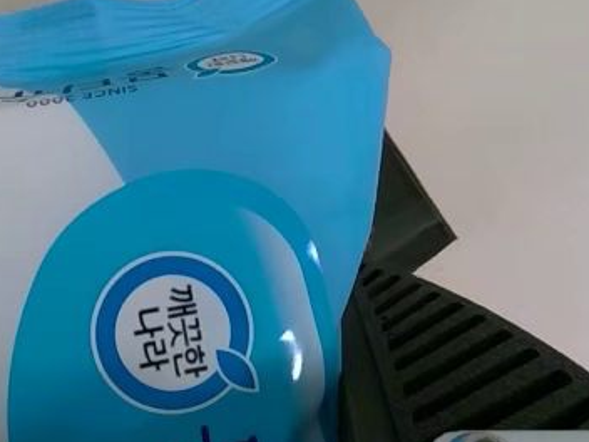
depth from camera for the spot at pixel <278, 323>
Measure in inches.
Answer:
3.4
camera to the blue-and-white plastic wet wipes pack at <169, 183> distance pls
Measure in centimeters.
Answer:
8.4
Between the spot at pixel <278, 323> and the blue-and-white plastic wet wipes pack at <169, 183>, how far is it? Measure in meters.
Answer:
0.023
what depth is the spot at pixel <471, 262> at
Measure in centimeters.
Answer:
21.2
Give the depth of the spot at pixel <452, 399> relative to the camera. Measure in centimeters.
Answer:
8.6
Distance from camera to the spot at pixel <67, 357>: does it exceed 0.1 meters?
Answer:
Nope
